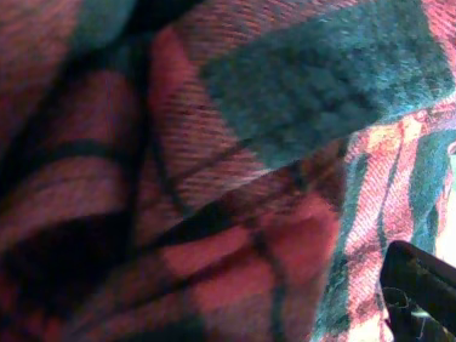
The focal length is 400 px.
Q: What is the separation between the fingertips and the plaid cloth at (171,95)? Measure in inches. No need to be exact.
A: 2 in
